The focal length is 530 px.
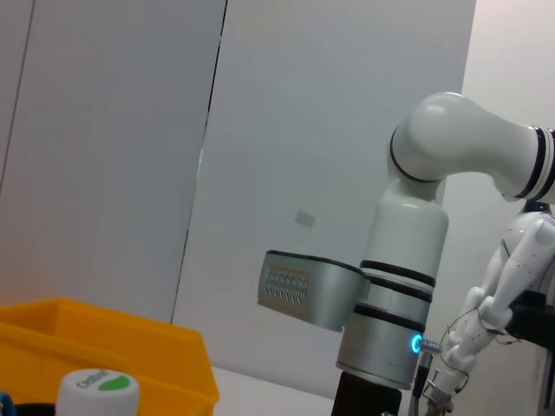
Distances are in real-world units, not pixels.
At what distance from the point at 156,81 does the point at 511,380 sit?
7.172 ft

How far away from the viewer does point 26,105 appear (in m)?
0.518

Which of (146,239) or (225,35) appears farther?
(225,35)

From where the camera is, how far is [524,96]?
242.9 cm

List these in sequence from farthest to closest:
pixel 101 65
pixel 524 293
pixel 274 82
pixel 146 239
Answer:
pixel 524 293 → pixel 274 82 → pixel 146 239 → pixel 101 65

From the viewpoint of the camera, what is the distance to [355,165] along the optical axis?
847mm

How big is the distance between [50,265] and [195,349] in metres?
0.186

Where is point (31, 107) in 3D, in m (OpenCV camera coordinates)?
(-0.237, -0.101, 0.526)

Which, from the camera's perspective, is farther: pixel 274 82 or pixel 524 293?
pixel 524 293

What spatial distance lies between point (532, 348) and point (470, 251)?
19.01 inches

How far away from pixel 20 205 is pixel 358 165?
50.5 centimetres

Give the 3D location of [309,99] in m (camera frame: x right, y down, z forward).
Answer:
(0.061, -0.183, 0.871)

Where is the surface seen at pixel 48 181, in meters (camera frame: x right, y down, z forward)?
(-0.236, -0.030, 0.564)

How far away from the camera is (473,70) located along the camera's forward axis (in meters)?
2.484

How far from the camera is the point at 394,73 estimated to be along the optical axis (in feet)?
2.746

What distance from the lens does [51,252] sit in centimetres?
58.6

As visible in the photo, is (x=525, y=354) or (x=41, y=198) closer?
(x=41, y=198)

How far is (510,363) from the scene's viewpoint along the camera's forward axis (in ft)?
7.631

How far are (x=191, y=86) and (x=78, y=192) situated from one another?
308 mm

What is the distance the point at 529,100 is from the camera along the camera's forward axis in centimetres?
242.3

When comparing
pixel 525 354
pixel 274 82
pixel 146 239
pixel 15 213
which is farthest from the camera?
pixel 525 354

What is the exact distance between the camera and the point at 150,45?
0.716m

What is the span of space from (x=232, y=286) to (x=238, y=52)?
40.0cm
